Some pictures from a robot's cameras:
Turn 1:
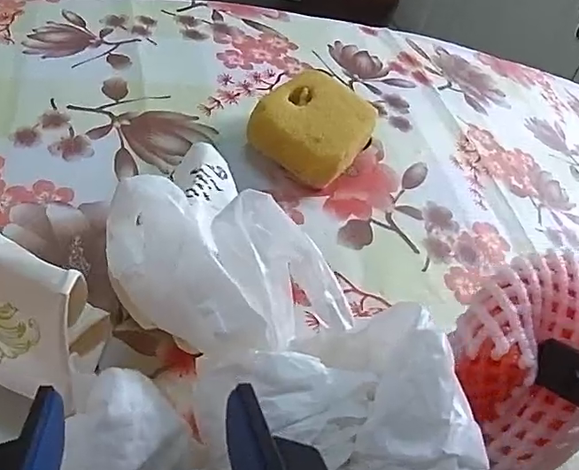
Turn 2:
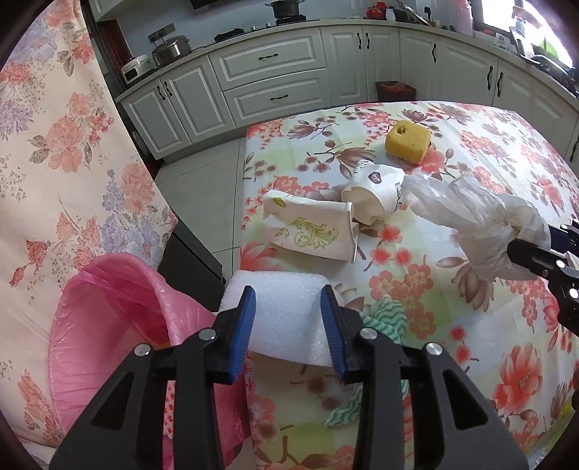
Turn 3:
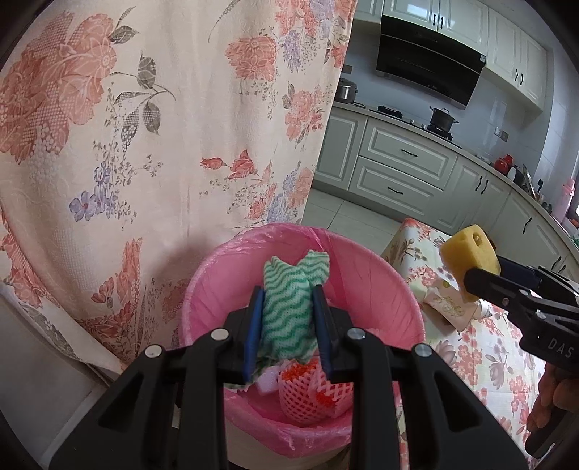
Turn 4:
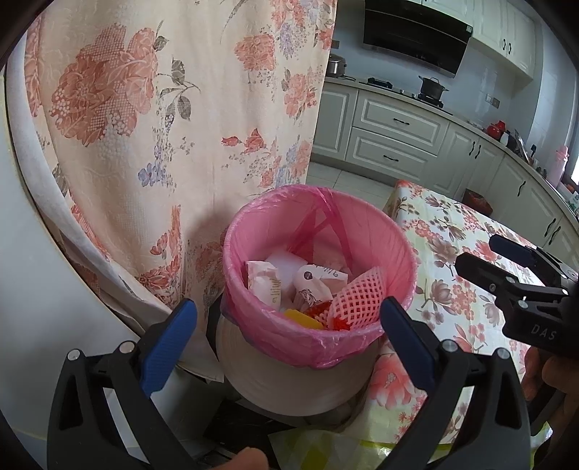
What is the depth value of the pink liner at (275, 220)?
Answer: approx. 0.350 m
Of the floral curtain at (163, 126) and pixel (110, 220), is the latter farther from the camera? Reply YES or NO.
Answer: NO
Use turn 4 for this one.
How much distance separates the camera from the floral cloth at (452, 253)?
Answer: approx. 0.368 m
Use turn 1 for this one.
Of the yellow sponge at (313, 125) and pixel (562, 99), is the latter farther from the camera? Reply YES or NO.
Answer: YES
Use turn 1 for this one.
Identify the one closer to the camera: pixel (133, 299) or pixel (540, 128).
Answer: pixel (133, 299)
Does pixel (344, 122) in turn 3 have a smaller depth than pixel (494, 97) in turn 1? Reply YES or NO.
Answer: NO
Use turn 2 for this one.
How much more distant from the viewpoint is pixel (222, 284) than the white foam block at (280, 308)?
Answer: approx. 0.741 m
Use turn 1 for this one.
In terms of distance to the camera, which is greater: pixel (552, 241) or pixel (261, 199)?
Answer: pixel (552, 241)
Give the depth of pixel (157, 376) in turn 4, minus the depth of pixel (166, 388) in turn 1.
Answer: -0.133 m
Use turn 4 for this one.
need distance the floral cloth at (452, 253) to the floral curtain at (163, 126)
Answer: approx. 0.522 m
